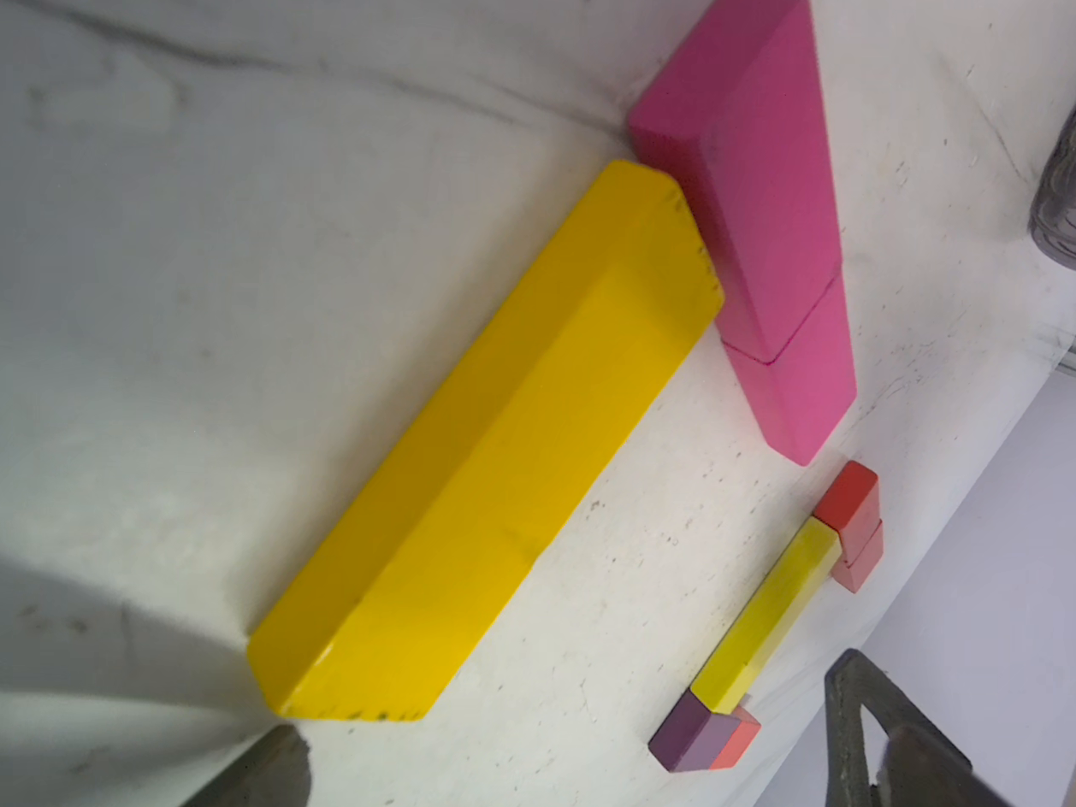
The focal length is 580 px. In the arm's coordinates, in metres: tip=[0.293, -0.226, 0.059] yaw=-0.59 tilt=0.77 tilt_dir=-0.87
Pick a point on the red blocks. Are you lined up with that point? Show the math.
Red blocks: pixel (852, 523)
Where the gripper would land if it went straight down: (470, 605)
Error right in the picture ≈ 0.172 m
Error up in the picture ≈ -0.087 m, ignoring height (the point only appears above the landing spot because of the viewpoint)
Picture right, in the arm's axes = (cos(yaw), sin(yaw)) = (cos(-0.59), sin(-0.59)) = (0.831, -0.556)
Picture up, in the arm's axes = (-sin(yaw), cos(yaw)) = (0.556, 0.831)
Move = error right * picture right + error up * picture up = 0.172 * (0.831, -0.556) + (-0.087) * (0.556, 0.831) = (0.095, -0.168) m
Goal = tip + move = (0.293, -0.226) + (0.095, -0.168) = (0.388, -0.394) m
Distance to move = sqrt(0.095^2 + (-0.168)^2) = 0.193 m
Lined up (within 0.02 m)? 0.193 >= 0.02, so no
